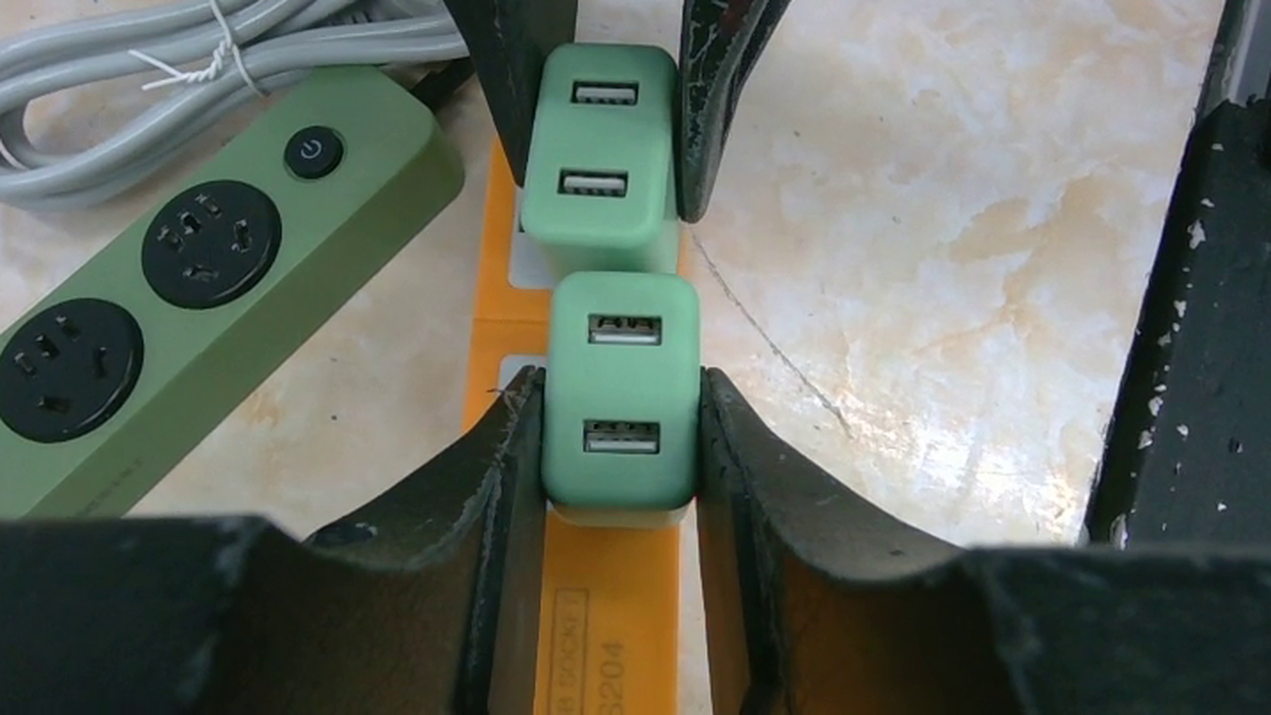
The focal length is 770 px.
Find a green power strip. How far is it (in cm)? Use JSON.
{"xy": [96, 391], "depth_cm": 18.3}
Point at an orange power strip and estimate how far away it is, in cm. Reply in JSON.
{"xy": [608, 609], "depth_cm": 15.3}
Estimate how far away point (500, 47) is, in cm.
12.8
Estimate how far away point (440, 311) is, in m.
0.219
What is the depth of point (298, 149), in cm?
20.6
